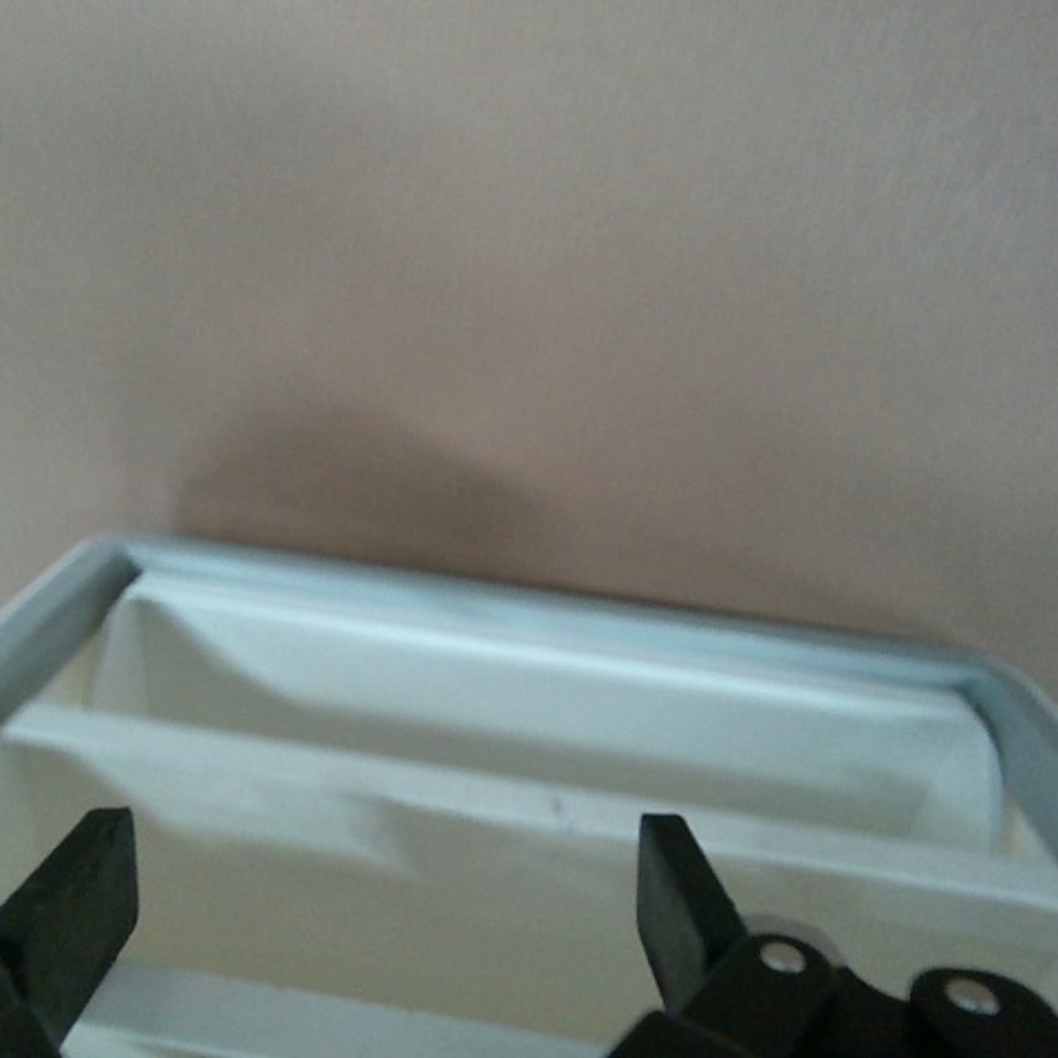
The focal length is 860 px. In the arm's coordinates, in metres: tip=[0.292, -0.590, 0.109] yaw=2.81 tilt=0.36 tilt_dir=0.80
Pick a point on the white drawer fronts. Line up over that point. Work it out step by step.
White drawer fronts: at (503, 728)
Where the gripper would land: (414, 764)
Offset right in the image ≈ 0.014 m
Offset up in the image ≈ -0.035 m, after correcting for the viewing angle (in raw pixels, the point is above the landing spot)
Image right, in the arm's axes = (cos(yaw), sin(yaw)) = (cos(2.81), sin(2.81)) = (-0.946, 0.326)
Image up, in the arm's axes = (-sin(yaw), cos(yaw)) = (-0.326, -0.946)
Move = offset right * image right + offset up * image up = 0.014 * (-0.946, 0.326) + (-0.035) * (-0.326, -0.946) = (-0.002, 0.038) m
New position = tip + move = (0.292, -0.590) + (-0.002, 0.038) = (0.290, -0.552) m
Distance to move = sqrt((-0.002)^2 + 0.038^2) = 0.038 m
Lined up before moving (within 0.02 m)? 0.038 >= 0.02, so no
